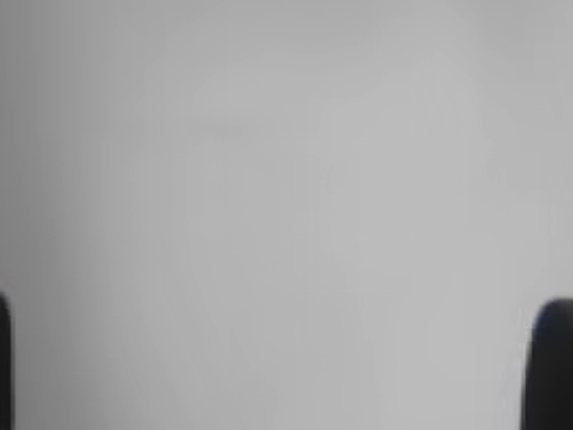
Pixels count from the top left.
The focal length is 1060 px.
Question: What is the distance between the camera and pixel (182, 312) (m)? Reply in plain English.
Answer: Roughly 0.28m.

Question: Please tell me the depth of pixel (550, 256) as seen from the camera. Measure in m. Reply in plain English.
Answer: The depth is 0.28m.

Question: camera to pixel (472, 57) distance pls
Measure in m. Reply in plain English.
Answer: Around 0.26m.

